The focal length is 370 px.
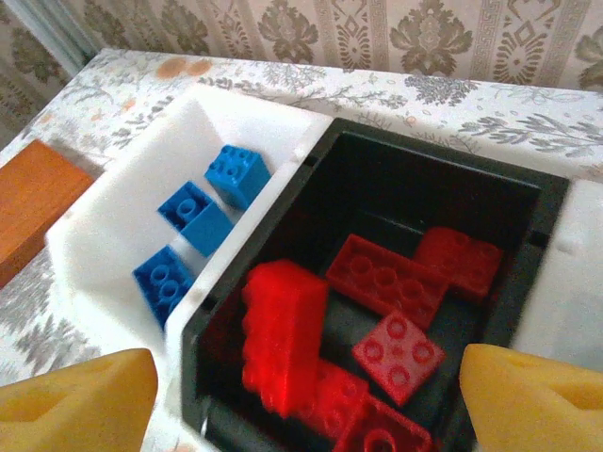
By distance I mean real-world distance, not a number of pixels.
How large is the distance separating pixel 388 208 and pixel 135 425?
19.2 cm

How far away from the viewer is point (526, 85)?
305mm

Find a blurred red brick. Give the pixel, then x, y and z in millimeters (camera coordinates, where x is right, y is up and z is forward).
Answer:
[283,334], at (-9, -48, 161)

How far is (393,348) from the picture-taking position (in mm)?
175

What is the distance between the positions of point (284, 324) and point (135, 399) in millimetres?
82

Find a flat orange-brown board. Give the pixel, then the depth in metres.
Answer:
[33, 193], 0.342 metres

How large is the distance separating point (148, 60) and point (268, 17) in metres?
0.18

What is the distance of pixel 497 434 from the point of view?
78 mm

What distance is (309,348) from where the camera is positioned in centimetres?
16.7

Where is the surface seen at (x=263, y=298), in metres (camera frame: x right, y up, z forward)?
(-0.019, -0.033, 0.167)

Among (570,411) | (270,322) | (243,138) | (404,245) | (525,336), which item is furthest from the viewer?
(243,138)

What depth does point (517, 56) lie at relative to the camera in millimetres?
292

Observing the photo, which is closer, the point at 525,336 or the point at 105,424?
the point at 105,424

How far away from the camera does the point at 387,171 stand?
207mm

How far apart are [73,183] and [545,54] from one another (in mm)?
413

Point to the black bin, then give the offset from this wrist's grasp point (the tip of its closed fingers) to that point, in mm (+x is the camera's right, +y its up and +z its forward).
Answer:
[424, 160], offset (59, 68, 91)

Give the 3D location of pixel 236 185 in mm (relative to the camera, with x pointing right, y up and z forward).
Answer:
(-46, 27, 253)

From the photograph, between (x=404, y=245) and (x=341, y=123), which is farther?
(x=404, y=245)

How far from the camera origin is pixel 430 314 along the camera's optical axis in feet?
0.65

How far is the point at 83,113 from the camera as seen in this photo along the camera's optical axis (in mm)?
426
